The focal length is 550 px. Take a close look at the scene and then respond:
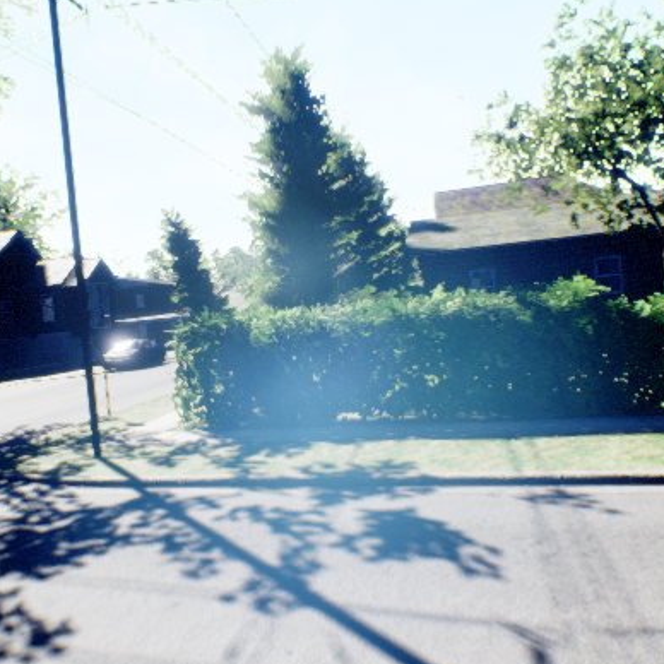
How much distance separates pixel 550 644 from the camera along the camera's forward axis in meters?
3.99

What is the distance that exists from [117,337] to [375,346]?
5847cm

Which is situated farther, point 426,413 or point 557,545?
point 426,413

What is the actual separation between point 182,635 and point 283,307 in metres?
13.0

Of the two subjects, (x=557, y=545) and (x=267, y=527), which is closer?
(x=557, y=545)

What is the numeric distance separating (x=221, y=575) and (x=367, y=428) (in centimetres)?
568

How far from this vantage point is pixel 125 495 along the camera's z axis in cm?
804

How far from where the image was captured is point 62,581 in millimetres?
5405

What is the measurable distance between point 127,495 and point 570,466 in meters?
6.26

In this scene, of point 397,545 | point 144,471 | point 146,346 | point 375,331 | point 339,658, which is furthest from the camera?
point 146,346

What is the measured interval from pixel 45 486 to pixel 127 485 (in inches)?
58.3

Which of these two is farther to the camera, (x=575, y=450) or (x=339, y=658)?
(x=575, y=450)

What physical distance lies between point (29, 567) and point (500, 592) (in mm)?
4796

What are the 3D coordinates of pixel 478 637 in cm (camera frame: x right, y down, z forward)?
(105, 222, 411)

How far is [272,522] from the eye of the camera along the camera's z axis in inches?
259

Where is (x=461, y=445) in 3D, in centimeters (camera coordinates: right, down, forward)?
(203, 181, 895)

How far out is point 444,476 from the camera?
24.7ft

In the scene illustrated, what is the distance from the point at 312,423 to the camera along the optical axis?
12035mm

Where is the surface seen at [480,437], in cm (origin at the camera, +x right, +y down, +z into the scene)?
(244, 175, 939)

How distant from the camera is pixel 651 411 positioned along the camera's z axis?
10.7 metres

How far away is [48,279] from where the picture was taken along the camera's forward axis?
3903 centimetres

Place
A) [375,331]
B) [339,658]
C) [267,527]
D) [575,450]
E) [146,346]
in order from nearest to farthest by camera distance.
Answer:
[339,658]
[267,527]
[575,450]
[375,331]
[146,346]

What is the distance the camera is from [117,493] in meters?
8.16
